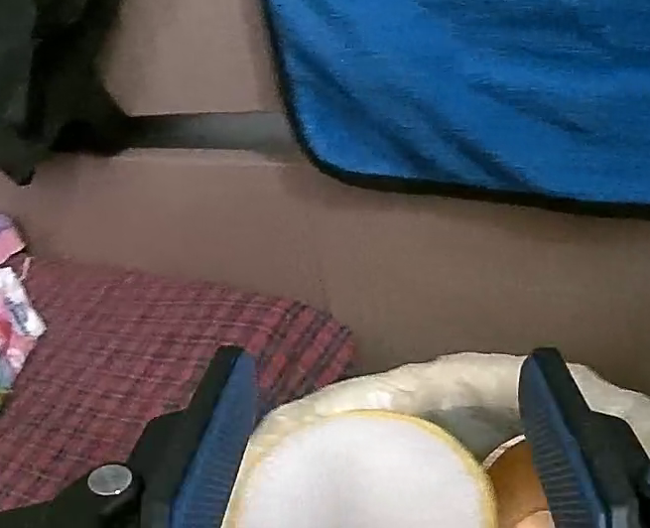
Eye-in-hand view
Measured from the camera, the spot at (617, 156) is twenty-four centimetres away.
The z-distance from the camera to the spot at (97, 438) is thirty-one centimetres.
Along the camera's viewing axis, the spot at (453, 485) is twenty-four centimetres out.
